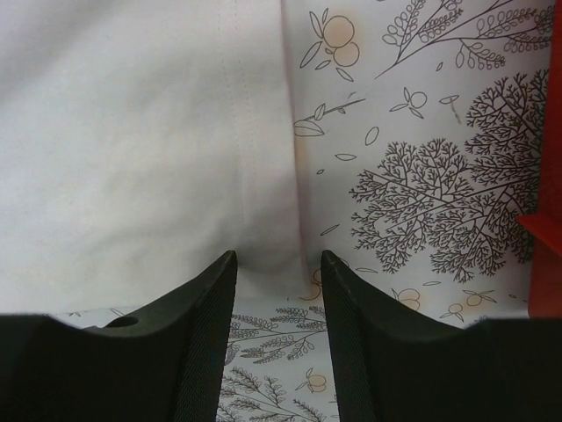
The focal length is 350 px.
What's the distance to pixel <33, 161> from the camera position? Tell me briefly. The distance between the lens and pixel <33, 161> is 0.137 meters.
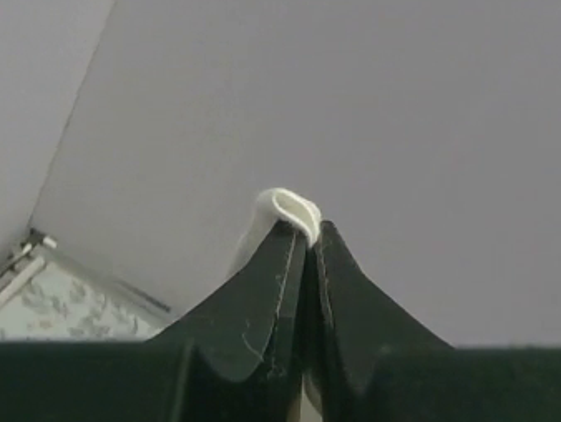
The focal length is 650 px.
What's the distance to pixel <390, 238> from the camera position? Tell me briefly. The distance between the lens and pixel <390, 238> is 0.732 meters.
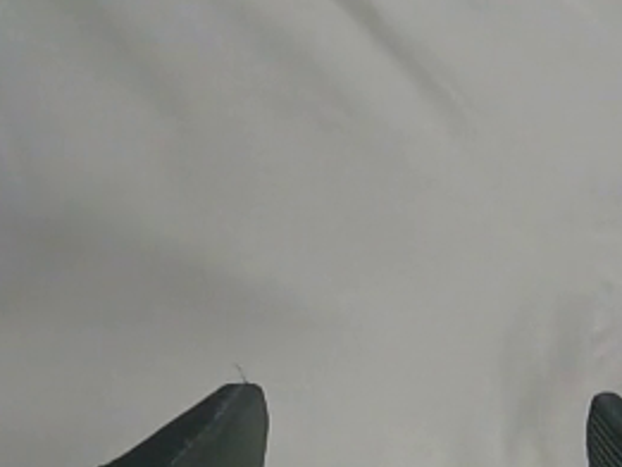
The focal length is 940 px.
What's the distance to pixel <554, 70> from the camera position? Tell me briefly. The distance between the lens and pixel <554, 70> is 0.251 meters.
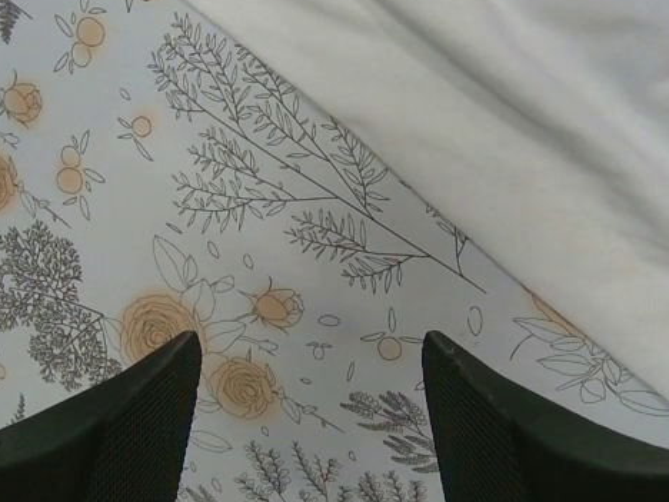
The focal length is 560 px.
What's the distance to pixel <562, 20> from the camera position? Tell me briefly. The distance between the lens and pixel <562, 20> is 0.187 meters.
